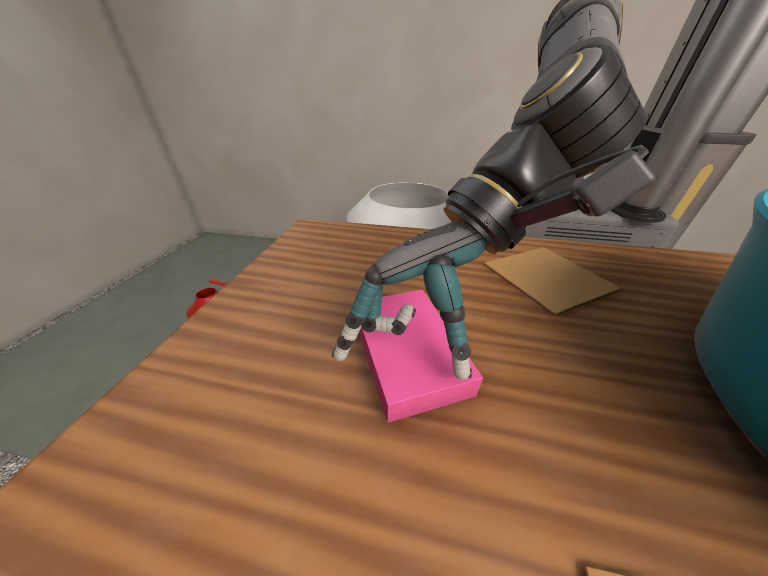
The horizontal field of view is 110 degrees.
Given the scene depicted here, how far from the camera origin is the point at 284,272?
0.407 meters

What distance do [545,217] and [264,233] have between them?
2.329m

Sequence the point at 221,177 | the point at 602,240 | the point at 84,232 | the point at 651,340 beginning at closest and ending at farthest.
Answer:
the point at 651,340, the point at 602,240, the point at 84,232, the point at 221,177

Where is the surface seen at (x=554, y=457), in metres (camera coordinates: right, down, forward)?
(0.129, 0.129, 0.206)

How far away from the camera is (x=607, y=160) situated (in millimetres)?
141

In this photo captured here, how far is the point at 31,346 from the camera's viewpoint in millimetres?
1286

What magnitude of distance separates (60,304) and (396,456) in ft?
7.073

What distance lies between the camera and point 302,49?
4.767ft

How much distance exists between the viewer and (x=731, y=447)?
0.213 metres

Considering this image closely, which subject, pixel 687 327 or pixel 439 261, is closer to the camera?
pixel 439 261

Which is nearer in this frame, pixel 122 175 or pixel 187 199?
pixel 122 175

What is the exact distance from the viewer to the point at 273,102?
1.627 meters

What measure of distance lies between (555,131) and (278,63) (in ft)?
6.203

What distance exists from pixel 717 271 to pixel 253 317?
67.8 cm

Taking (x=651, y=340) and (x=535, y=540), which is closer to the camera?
(x=535, y=540)

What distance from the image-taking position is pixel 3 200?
4.028 feet

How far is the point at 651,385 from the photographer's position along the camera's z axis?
0.841 ft

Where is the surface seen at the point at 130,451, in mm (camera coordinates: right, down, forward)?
(-194, 125, 208)

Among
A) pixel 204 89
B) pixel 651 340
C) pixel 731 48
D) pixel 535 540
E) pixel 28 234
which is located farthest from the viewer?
pixel 204 89

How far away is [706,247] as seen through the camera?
1.662 meters

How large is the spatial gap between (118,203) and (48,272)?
52.9 centimetres

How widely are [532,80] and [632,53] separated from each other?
0.412 metres

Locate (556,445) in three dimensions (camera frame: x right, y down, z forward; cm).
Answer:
(13.5, 12.4, 21.3)
